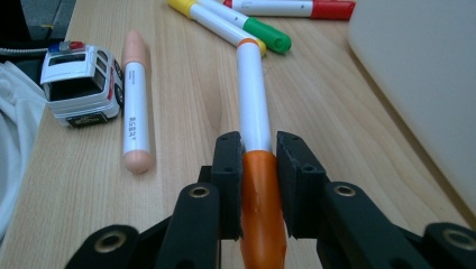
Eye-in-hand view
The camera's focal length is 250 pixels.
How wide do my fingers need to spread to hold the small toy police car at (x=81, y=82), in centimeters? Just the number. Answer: 5.1
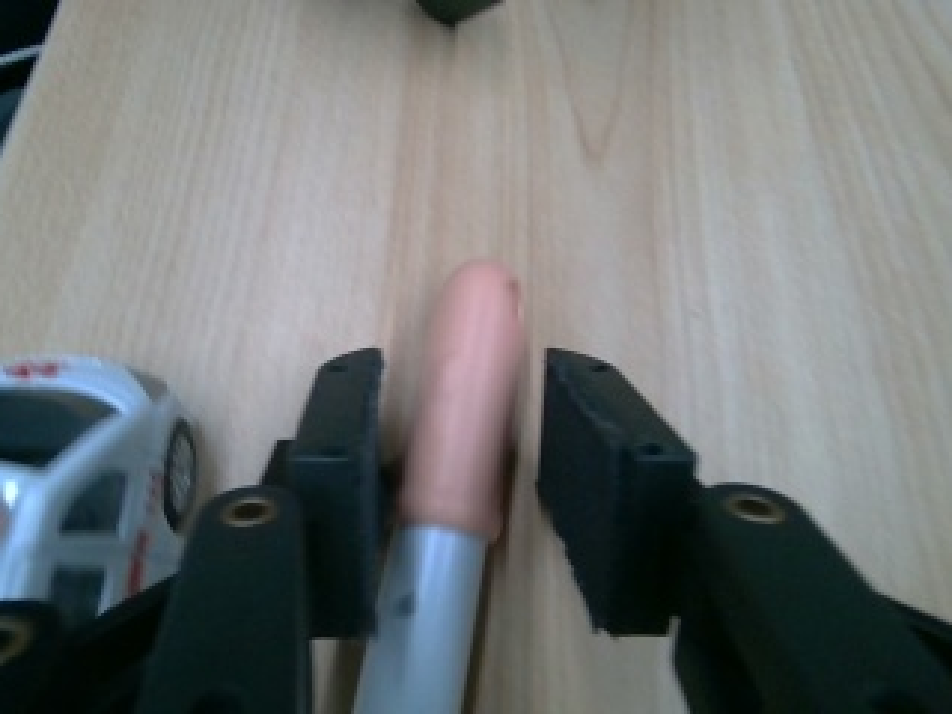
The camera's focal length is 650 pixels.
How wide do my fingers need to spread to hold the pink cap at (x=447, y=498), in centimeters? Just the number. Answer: 1.3
